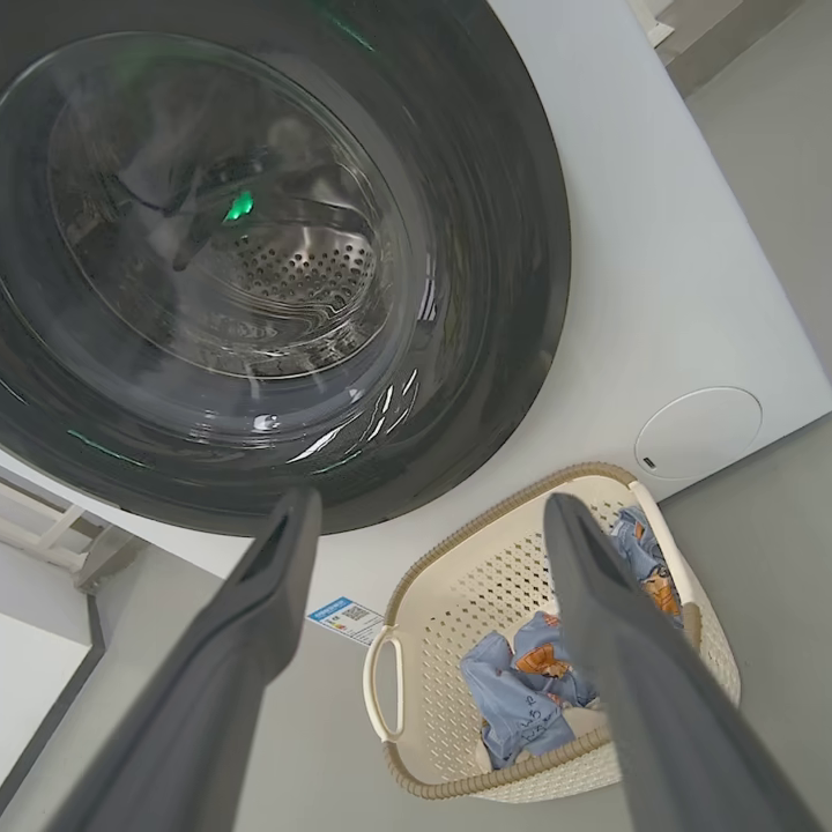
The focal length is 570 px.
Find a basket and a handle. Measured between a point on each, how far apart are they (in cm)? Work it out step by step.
Basket: pixel (474, 591), depth ~ 57.4 cm
Handle: pixel (386, 637), depth ~ 53.2 cm
Gap across the image ~ 9.2 cm
Depth gap = 57.4 - 53.2 = 4.2 cm
Straight-line distance = sqrt(gap across the image**2 + depth gap**2) = sqrt(9.2**2 + 4.2**2) = 10.1 cm
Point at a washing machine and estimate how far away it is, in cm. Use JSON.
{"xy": [232, 250], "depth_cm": 42.5}
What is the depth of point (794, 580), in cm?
43.8
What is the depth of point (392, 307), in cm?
42.3
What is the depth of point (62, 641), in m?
1.447
